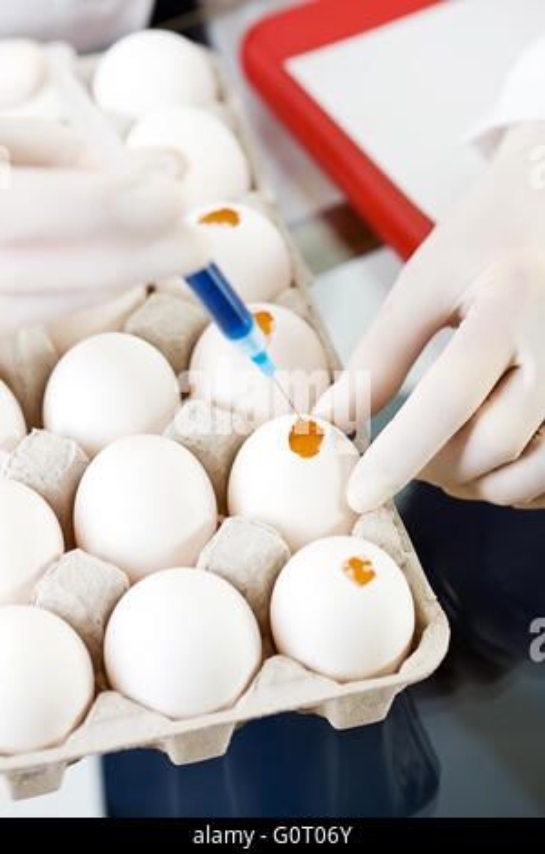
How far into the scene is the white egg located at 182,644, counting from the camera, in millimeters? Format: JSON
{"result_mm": 436}
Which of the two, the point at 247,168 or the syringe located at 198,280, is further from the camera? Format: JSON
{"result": "point at 247,168"}
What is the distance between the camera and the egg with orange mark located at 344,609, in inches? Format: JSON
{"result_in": 17.4}
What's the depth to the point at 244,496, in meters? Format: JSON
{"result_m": 0.480}
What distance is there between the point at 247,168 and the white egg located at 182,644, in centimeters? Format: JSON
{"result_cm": 23.6}
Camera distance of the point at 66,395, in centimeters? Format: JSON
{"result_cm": 50.1}
